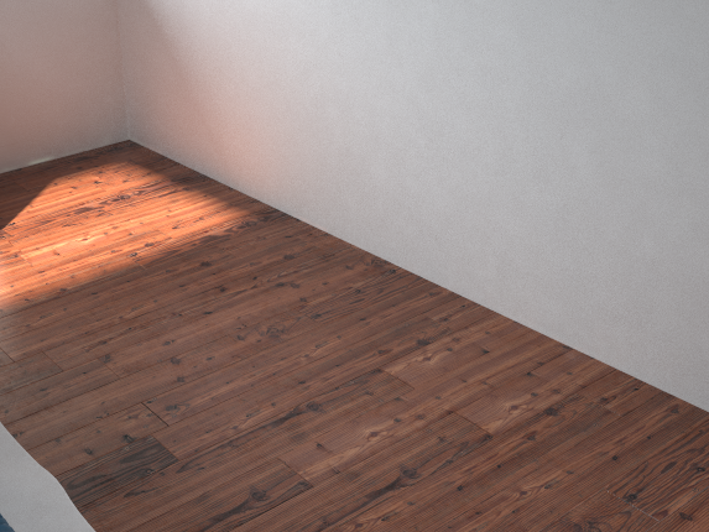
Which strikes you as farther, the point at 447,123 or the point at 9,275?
the point at 9,275

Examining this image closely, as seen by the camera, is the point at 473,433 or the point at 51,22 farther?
the point at 51,22

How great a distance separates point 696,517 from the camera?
7.68 feet

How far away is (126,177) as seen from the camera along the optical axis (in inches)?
166

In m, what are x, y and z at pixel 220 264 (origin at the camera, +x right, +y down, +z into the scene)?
(-0.42, -0.01, 3.47)

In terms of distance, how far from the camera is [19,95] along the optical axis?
426 centimetres

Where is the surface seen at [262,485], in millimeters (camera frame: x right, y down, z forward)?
(-198, 453, 2469)

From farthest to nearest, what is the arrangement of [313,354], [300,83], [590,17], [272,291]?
[300,83] → [272,291] → [313,354] → [590,17]

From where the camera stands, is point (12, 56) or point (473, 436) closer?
point (473, 436)

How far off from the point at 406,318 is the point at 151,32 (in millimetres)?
1804

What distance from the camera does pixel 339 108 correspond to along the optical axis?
3399mm

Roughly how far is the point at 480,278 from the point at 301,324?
1.69 ft

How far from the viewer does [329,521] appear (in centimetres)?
236

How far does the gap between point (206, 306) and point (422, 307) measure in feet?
2.04

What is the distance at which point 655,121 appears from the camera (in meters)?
2.49

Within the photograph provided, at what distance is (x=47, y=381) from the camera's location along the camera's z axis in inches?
113

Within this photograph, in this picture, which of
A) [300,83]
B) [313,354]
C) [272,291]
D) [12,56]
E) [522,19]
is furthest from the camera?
[12,56]

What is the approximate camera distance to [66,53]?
4.33 meters

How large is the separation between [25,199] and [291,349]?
1.57 meters

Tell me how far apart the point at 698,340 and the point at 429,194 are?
88 cm

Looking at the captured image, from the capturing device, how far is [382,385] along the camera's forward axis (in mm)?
2809

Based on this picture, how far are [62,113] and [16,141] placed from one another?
221 mm

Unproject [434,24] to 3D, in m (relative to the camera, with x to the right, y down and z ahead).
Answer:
(0.23, -0.66, 2.94)
